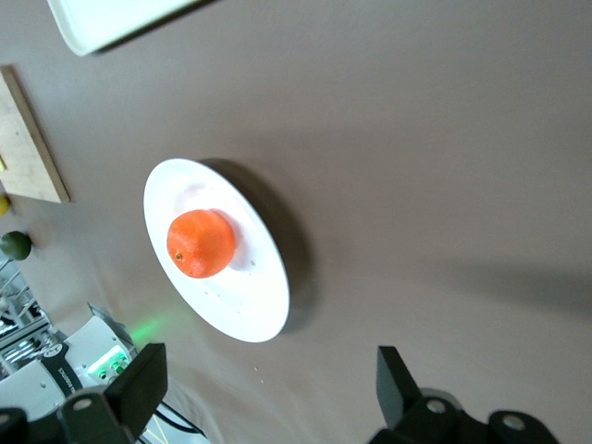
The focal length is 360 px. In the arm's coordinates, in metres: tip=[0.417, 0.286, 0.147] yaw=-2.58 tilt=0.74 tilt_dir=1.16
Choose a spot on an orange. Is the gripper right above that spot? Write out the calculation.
Orange: at (200, 238)
Going straight down, the gripper lands at: (402, 222)
Gap right in the picture ≈ -0.180 m
Gap up in the picture ≈ -0.052 m
Picture right, in the arm's axes = (cos(yaw), sin(yaw)) = (cos(-2.58), sin(-2.58)) = (-0.846, -0.533)
Picture up, in the arm's axes = (-sin(yaw), cos(yaw)) = (0.533, -0.846)
Move = gap right · picture right + gap up · picture up = -0.180 · (-0.846, -0.533) + (-0.052) · (0.533, -0.846) = (0.125, 0.140) m
Target = tip + move = (0.417, 0.286) + (0.125, 0.140) = (0.542, 0.426) m
Distance to move = √(0.125² + 0.140²) = 0.188 m
Lined up (within 0.02 m)? 0.188 ≥ 0.02, so no
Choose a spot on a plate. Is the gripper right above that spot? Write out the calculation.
Plate: at (243, 300)
Going straight down, the gripper lands at: (402, 222)
Gap right in the picture ≈ -0.172 m
Gap up in the picture ≈ -0.154 m
Picture right, in the arm's axes = (cos(yaw), sin(yaw)) = (cos(-2.58), sin(-2.58)) = (-0.846, -0.533)
Picture up, in the arm's axes = (-sin(yaw), cos(yaw)) = (0.533, -0.846)
Move = gap right · picture right + gap up · picture up = -0.172 · (-0.846, -0.533) + (-0.154) · (0.533, -0.846) = (0.063, 0.222) m
Target = tip + move = (0.417, 0.286) + (0.063, 0.222) = (0.480, 0.508) m
Distance to move = √(0.063² + 0.222²) = 0.231 m
Lined up (within 0.02 m)? 0.231 ≥ 0.02, so no
